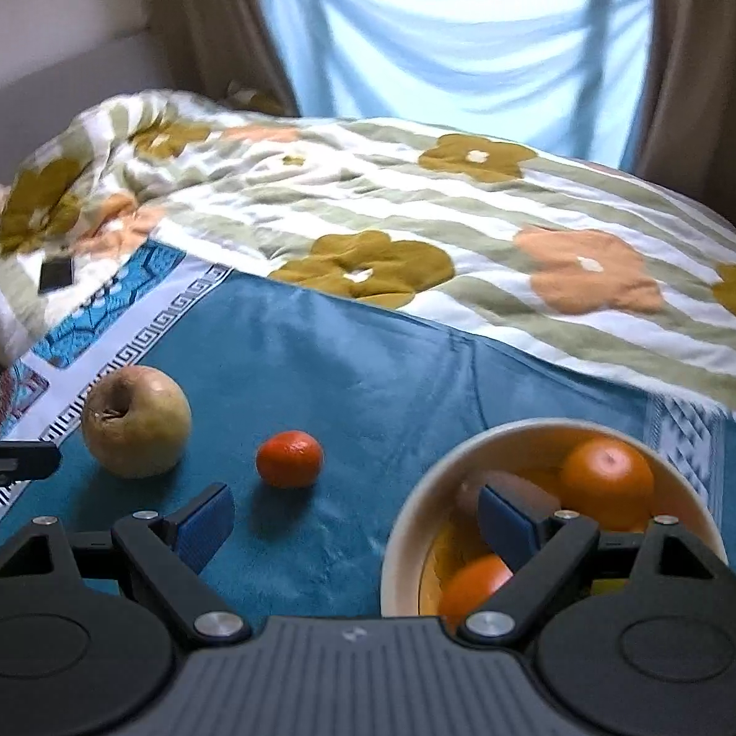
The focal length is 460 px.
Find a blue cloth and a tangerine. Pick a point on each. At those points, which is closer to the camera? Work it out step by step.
Blue cloth: at (551, 77), depth ≈ 111.5 cm
Tangerine: at (289, 460), depth ≈ 26.2 cm
Comparison: 26.2 < 111.5
Closer: tangerine
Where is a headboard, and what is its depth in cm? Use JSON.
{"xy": [86, 77], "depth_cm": 106.3}
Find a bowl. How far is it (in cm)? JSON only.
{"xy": [416, 555], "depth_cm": 23.0}
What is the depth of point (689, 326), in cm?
62.5
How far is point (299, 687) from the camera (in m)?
0.046
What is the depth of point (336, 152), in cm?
107.2
